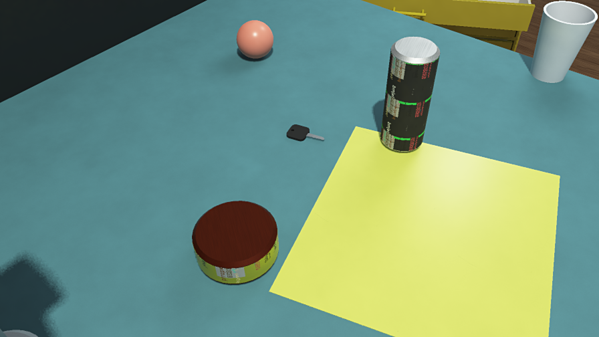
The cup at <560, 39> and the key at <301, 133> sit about 36.9cm from each other.
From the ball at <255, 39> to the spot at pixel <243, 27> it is 2.7cm.
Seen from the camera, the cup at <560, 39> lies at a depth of 67.3cm.
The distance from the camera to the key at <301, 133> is 65.2cm.
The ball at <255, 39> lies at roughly 74.7cm from the camera.
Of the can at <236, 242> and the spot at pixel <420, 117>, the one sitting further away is the spot at pixel <420, 117>.
